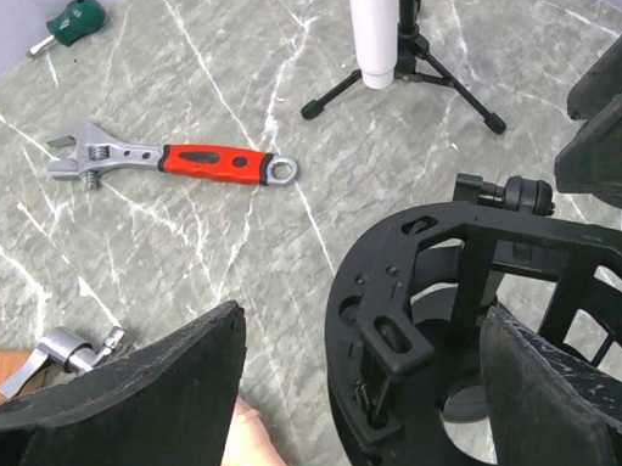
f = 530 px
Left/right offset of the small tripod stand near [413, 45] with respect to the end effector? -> right 0.029 m
